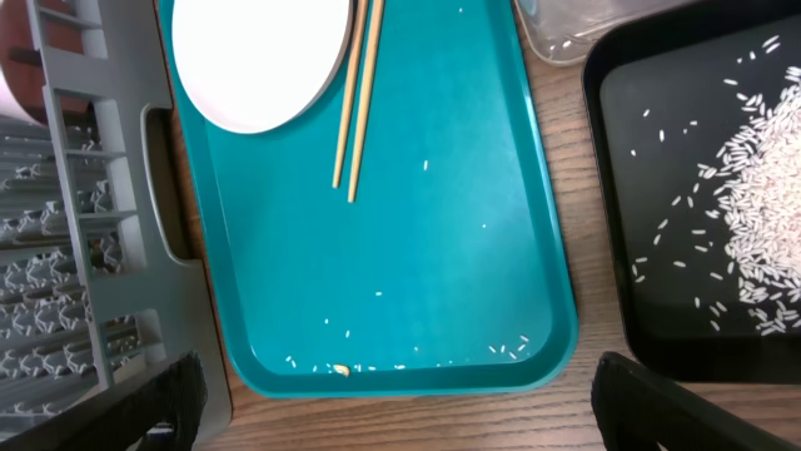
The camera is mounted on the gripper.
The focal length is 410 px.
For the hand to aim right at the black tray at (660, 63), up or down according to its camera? Up
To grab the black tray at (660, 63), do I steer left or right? Right
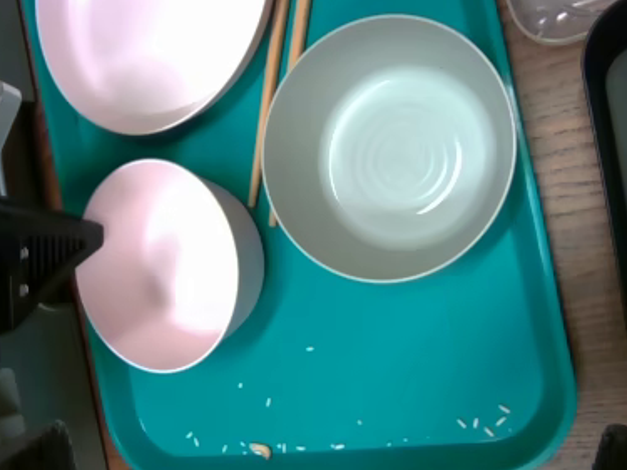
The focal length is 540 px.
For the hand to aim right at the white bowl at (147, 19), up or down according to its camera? Up
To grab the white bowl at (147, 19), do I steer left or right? Left
